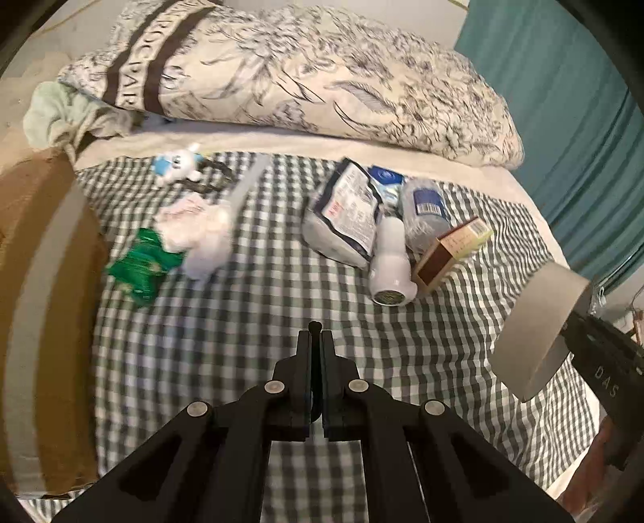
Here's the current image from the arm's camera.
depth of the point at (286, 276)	9.7 in
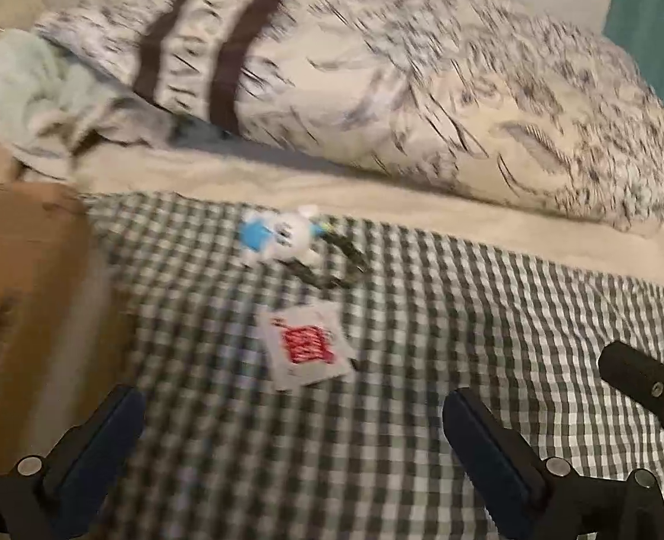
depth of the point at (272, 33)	12.3 in
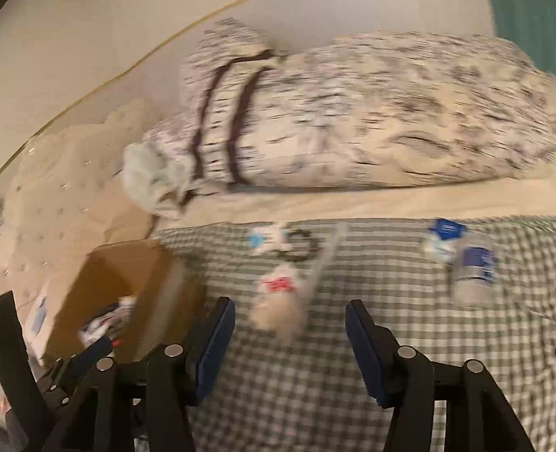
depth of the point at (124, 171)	26.0 in
